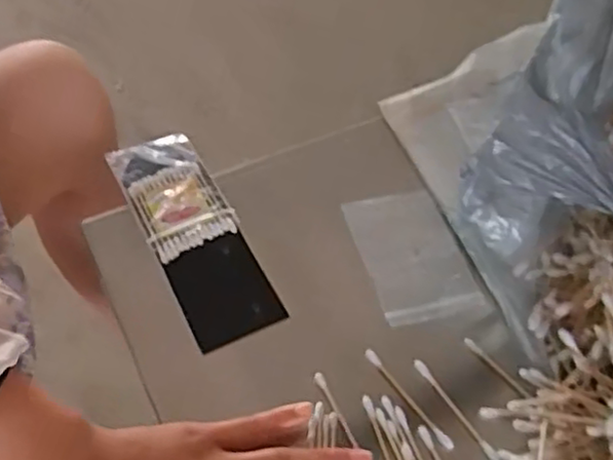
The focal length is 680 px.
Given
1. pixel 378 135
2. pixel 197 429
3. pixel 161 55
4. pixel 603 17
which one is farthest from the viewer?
pixel 161 55

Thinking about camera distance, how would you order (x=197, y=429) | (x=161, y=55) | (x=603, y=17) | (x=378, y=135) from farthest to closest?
(x=161, y=55) > (x=378, y=135) > (x=603, y=17) > (x=197, y=429)

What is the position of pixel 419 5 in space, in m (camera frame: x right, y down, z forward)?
(0.288, -0.574, 1.759)

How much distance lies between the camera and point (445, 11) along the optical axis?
1732mm

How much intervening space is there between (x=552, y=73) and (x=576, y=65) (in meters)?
0.044

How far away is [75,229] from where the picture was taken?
0.597m

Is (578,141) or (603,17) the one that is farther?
(603,17)

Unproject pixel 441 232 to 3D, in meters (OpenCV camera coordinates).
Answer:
(0.095, 0.002, 0.487)

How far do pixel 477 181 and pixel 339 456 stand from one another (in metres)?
0.182

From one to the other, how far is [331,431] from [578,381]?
0.144 meters

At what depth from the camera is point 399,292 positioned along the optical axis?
0.454 meters

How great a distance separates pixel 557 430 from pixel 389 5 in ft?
5.025

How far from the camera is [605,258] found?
406 mm

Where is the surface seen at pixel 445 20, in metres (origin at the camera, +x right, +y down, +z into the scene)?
(0.343, -0.521, 1.712)

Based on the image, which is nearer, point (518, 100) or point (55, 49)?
point (518, 100)

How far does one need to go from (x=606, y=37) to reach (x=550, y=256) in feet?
0.460

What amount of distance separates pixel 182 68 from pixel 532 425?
133.9 cm

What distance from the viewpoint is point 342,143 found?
1.762ft

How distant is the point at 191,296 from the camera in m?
0.445

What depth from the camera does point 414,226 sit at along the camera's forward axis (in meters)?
0.487

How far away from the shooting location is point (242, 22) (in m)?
1.653

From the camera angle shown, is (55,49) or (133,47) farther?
(133,47)

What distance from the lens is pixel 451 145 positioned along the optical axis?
20.88 inches
